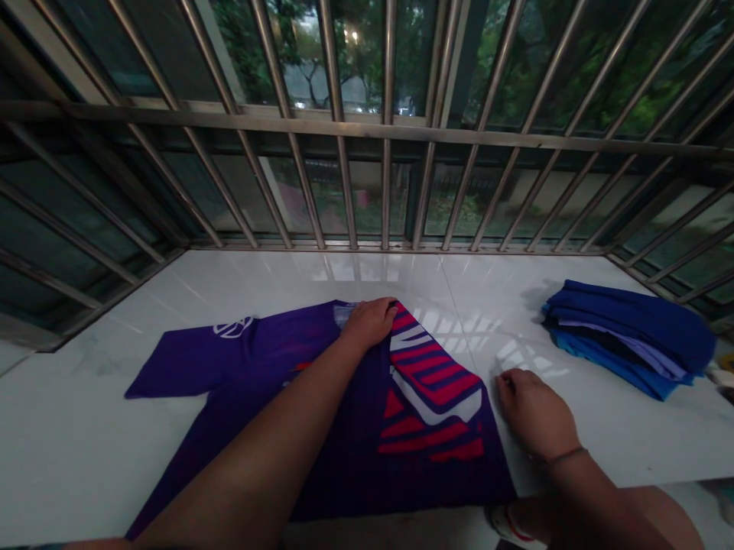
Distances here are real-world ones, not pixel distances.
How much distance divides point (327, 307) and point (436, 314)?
2.179 ft

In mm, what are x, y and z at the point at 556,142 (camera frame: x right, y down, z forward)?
(420, -391, 446)

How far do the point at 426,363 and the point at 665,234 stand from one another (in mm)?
875

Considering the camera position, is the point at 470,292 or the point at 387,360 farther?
the point at 470,292

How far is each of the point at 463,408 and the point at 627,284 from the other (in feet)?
2.496

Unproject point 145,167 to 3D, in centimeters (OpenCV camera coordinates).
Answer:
(-53.2, -35.1, 67.3)

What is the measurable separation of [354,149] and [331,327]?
1.812ft

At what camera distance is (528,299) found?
577mm

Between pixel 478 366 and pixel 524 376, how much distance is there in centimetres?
10.1

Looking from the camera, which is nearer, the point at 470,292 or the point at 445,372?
the point at 445,372

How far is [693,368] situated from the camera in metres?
0.329

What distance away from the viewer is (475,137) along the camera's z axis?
1.525 ft

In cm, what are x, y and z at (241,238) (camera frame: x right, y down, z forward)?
(-40.8, -16.4, 88.1)

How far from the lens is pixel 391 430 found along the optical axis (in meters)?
0.374

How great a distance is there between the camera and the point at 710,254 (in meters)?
0.487

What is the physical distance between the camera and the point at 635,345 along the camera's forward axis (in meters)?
0.362

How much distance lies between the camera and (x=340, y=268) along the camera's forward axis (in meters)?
0.901

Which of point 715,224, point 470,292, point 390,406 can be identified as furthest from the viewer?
point 470,292

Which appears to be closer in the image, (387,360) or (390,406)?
(390,406)

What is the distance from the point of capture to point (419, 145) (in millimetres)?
519

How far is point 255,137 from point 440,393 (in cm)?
76.6

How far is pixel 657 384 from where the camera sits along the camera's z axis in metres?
0.359

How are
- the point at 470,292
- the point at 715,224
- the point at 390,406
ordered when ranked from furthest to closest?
the point at 470,292 > the point at 715,224 > the point at 390,406
